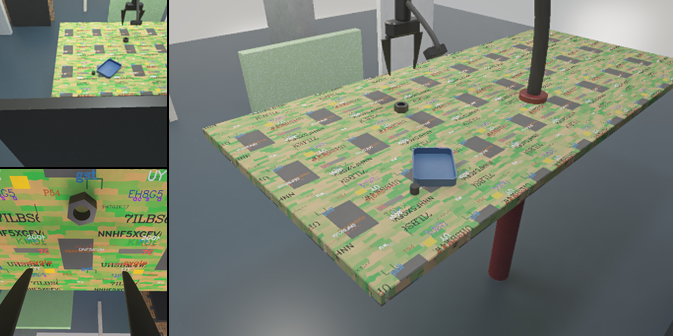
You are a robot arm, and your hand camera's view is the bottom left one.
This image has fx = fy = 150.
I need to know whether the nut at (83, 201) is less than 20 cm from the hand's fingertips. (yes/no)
Yes
